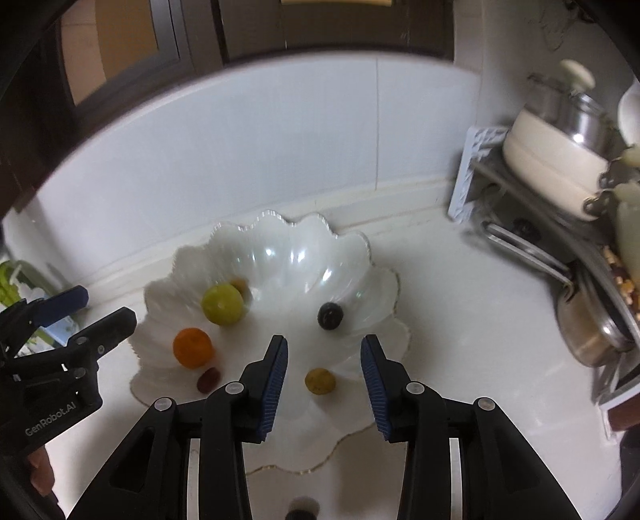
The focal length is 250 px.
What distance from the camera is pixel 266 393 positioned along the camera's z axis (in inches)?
2.94

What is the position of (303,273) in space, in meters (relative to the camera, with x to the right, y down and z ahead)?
(-0.020, 0.016, 0.296)

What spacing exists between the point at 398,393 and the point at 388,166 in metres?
0.329

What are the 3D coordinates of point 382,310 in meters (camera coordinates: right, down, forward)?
(0.057, 0.046, 0.219)

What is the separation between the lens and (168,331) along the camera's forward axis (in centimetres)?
24.3

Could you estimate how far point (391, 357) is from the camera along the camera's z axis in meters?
0.180

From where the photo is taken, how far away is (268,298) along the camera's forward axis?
29.3cm

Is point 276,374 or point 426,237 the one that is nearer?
point 276,374

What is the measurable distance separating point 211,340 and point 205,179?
19.7 cm

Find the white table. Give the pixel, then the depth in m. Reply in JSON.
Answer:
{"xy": [461, 320], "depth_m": 0.252}

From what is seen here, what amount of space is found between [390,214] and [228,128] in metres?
0.271

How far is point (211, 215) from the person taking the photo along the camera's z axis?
315mm

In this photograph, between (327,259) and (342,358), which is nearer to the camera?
(342,358)

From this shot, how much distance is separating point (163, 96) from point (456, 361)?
457mm

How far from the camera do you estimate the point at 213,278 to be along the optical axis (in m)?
0.293

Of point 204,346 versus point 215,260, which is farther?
point 215,260

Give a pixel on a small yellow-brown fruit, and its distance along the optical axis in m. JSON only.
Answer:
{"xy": [319, 380], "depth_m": 0.203}

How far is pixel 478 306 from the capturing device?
10.30 inches

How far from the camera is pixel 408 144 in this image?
0.314m
